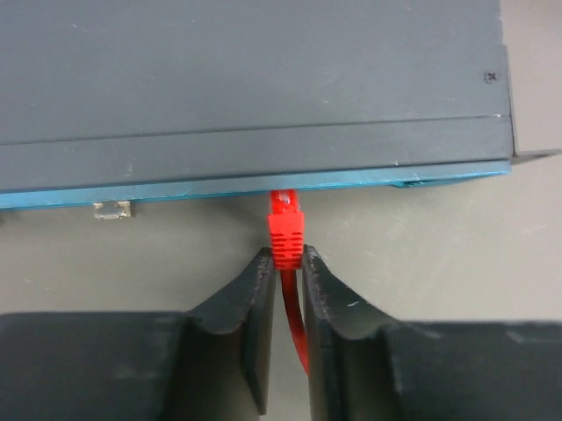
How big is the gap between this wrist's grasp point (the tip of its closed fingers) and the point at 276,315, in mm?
29

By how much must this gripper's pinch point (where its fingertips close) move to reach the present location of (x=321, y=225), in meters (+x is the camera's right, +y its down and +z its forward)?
(0.016, -0.012, 0.010)

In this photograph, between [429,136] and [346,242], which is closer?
[429,136]

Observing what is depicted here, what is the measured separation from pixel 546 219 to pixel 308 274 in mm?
136

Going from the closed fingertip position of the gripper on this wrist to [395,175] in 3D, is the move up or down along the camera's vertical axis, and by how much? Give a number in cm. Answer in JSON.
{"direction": "up", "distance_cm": 3.1}

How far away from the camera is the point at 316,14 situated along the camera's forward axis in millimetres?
119

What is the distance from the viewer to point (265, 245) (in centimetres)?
15.7

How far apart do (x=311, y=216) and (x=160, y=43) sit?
0.301 ft

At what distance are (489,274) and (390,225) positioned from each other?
55 millimetres

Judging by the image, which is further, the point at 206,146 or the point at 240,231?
the point at 240,231

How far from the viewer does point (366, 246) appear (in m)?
0.161

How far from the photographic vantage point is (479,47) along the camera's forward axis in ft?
0.401

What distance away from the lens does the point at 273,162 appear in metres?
0.116

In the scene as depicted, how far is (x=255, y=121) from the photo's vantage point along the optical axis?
0.116m

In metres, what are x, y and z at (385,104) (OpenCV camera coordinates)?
(0.035, -0.037, 0.120)

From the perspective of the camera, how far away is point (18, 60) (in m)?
0.111

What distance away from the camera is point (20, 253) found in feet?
0.487

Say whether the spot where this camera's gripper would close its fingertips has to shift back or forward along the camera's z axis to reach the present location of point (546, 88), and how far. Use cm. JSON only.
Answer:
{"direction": "forward", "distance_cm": 2.1}

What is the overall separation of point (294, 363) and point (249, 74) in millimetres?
124

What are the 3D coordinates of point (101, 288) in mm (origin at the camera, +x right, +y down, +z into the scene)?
(-82, 35, 151)

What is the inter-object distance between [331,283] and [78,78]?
105mm

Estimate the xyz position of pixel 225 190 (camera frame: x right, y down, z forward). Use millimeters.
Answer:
(-20, -7, 114)

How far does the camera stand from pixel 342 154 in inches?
4.63

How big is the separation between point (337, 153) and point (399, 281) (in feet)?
0.255
